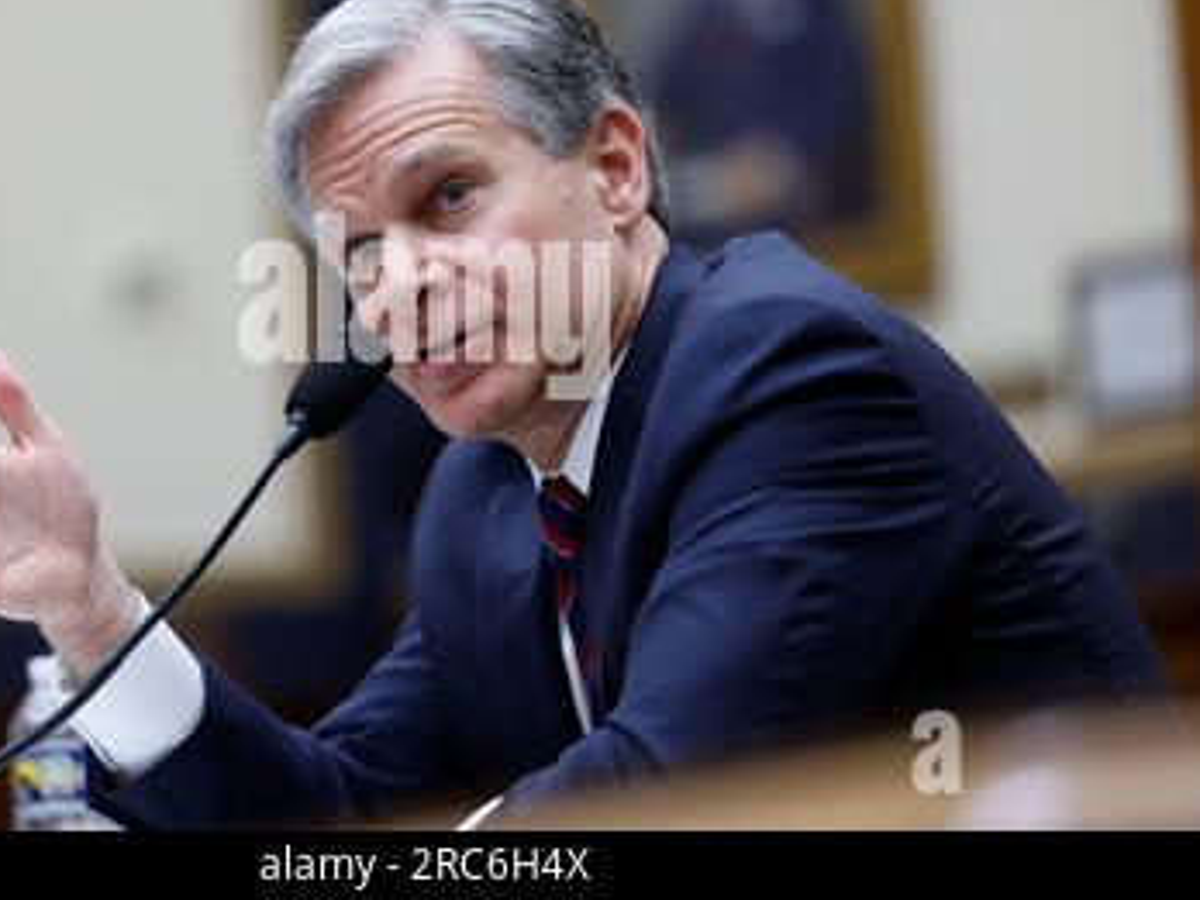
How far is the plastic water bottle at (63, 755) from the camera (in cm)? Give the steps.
Edge pixels: (30, 659), (101, 831)
Real size ≈ 18.0 cm
Apparent size = √((101 - 30)² + (831 - 659)²) = 186 px
Focal length ≈ 5440 px
Distance from the camera = focal length · real size / apparent size = 5440 · 18.0 / 186 = 526.5 cm
